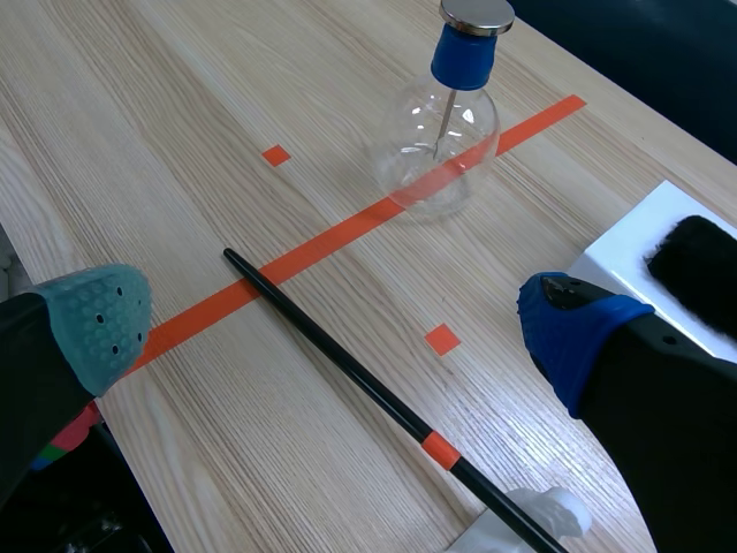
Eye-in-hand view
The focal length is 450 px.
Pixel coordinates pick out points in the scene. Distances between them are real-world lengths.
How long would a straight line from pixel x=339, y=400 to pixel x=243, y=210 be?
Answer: 17.2 centimetres
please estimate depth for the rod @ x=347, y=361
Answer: 29.8 centimetres
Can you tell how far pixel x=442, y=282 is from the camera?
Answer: 35.1 centimetres
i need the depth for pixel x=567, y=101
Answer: 48.8 centimetres
